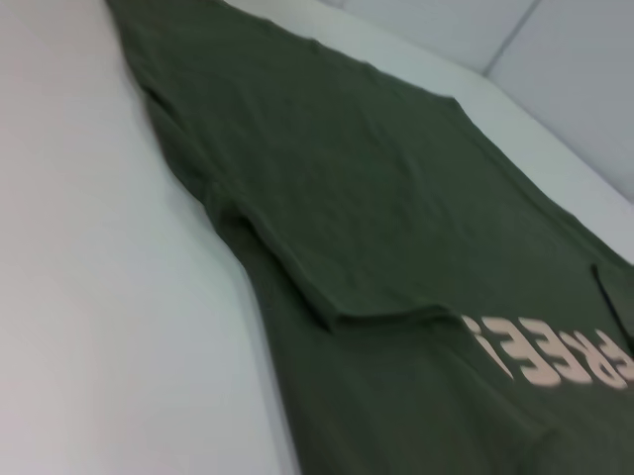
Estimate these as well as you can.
Which is closer to where the photo was taken from, the shirt near 396,228 or the surface at 521,104? Tell me briefly.
The shirt near 396,228 is closer.
Distance from camera to the surface at 577,279 minus distance to the surface at 83,371: what is it in mm? Tell me briefly.
Estimated 328 mm.
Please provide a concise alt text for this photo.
A dark green fabric item with pale printed lettering lies partly folded on a white surface.
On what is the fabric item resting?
The fabric item is resting on a smooth white surface.
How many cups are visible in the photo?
There are zero cups visible in the photo.
I need to know which of the surface at 94,218 and the surface at 25,38 is farther from the camera. Tell me briefly.
It would be the surface at 25,38.
Work out how far the surface at 25,38 is from the shirt near 396,228. Use mm. Tell me briefly.
That's roughly 269 mm.
